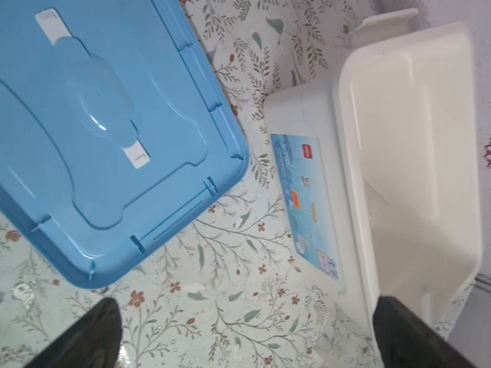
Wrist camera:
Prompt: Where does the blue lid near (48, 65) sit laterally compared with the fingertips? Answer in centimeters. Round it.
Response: About 19 centimeters to the left, I think.

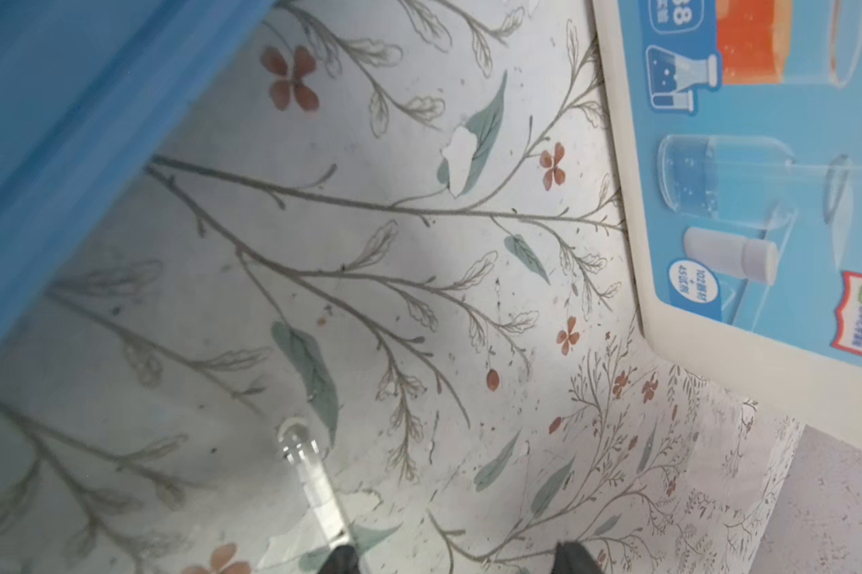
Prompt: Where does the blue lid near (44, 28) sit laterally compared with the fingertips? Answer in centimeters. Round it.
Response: About 6 centimeters to the left, I think.

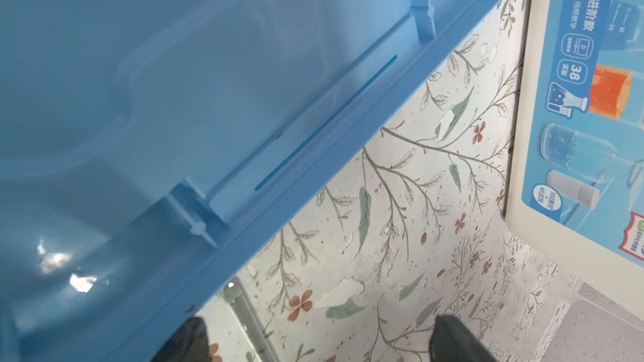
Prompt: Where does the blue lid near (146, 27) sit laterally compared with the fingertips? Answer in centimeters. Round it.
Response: About 4 centimeters to the left, I think.

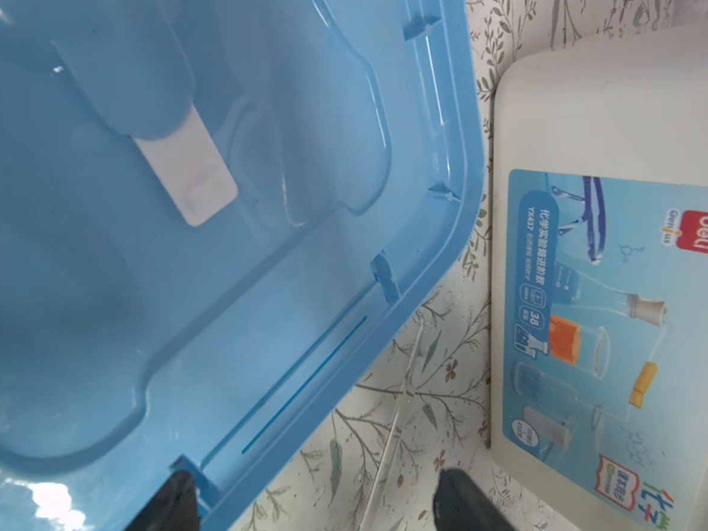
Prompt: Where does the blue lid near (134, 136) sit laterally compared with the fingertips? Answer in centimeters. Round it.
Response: About 5 centimeters to the left, I think.

